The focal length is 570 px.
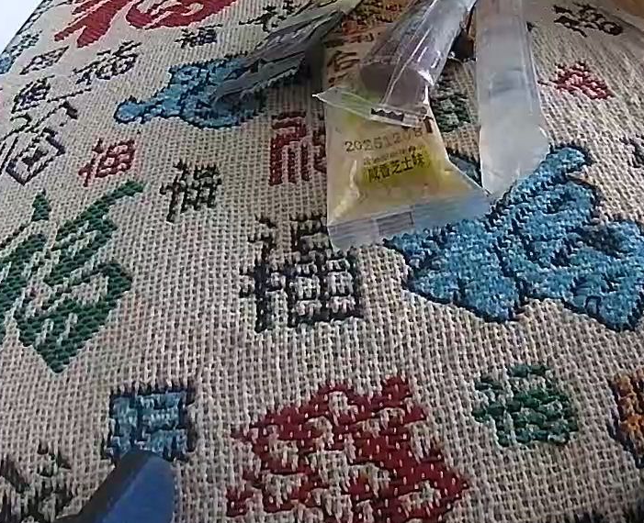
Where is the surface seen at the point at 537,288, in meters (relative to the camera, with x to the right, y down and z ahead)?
(0.054, 0.007, 0.134)

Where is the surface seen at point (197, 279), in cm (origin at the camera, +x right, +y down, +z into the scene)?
(-3.3, 0.5, 14.9)

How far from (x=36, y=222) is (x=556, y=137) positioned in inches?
6.91

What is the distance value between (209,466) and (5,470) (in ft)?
0.185

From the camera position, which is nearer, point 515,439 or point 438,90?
point 515,439

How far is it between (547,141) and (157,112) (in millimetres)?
140

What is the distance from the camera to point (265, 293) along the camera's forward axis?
0.472 feet

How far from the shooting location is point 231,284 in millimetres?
147

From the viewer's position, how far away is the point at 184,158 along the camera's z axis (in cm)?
18.3

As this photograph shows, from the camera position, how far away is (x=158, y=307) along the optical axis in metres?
0.145

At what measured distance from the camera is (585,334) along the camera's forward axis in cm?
12.4

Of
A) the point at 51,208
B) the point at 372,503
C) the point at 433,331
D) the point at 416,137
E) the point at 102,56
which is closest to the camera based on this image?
the point at 372,503

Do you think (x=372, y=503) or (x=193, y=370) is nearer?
(x=372, y=503)

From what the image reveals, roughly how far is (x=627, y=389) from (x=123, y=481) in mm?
109

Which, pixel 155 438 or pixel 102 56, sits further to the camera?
pixel 102 56

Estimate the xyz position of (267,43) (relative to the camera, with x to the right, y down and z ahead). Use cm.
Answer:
(-2.3, -8.4, 20.9)

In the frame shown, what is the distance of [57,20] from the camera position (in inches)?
11.53

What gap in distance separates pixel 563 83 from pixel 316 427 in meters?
0.156

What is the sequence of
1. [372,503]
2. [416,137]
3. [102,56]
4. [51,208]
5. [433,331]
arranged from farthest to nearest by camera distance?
[102,56], [51,208], [416,137], [433,331], [372,503]

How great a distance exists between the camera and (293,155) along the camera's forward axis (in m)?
0.178

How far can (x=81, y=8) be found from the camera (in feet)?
0.984

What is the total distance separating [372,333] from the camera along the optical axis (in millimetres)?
133

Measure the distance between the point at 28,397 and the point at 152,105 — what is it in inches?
4.82
